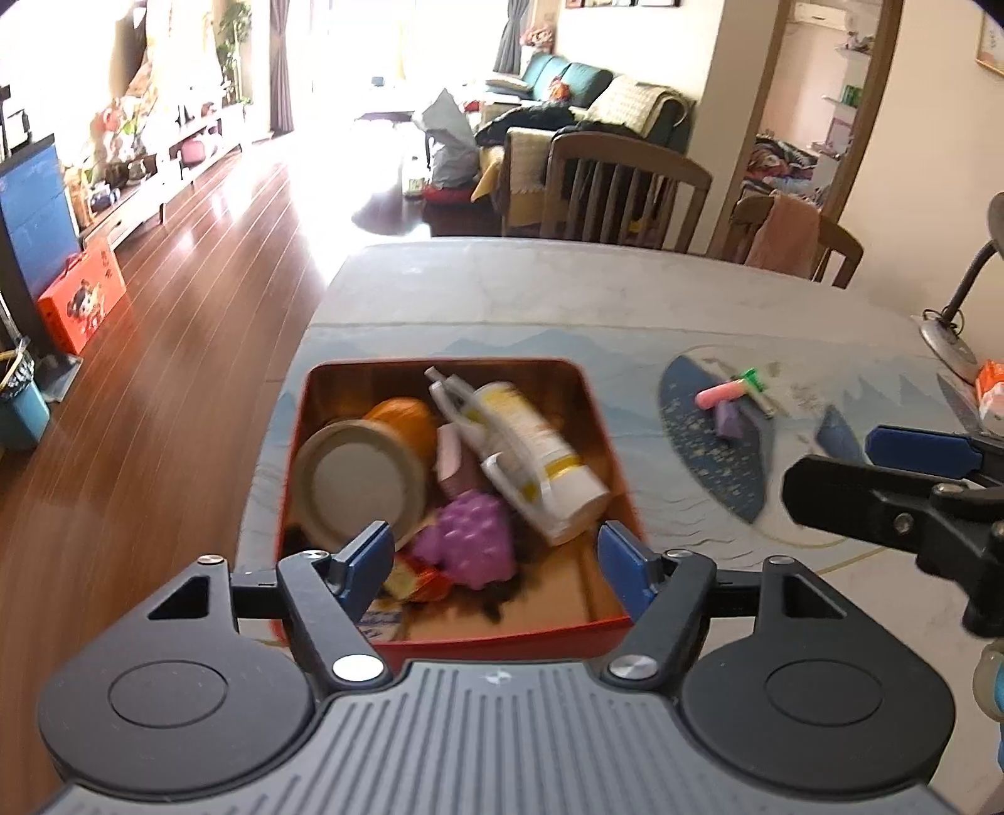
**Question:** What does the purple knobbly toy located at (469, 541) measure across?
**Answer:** approx. 4.8 cm

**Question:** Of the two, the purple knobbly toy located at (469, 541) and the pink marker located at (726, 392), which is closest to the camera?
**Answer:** the purple knobbly toy

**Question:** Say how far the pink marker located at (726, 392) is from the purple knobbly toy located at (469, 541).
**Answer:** approx. 28.5 cm

